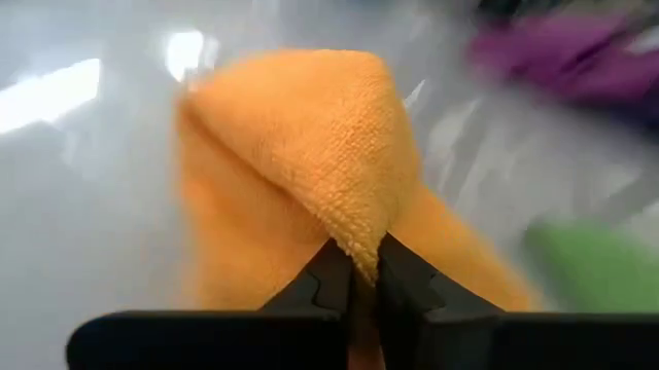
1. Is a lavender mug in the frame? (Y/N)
N.
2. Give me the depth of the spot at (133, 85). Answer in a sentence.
From where the picture was taken, the spot at (133, 85) is about 24.7 centimeters away.
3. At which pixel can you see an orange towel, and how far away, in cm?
(359, 242), 9.4 centimeters
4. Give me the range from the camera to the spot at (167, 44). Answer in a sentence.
As far as I can tell, the spot at (167, 44) is 29.0 centimeters from the camera.
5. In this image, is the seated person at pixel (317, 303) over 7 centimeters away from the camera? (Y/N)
I don't see a seated person.
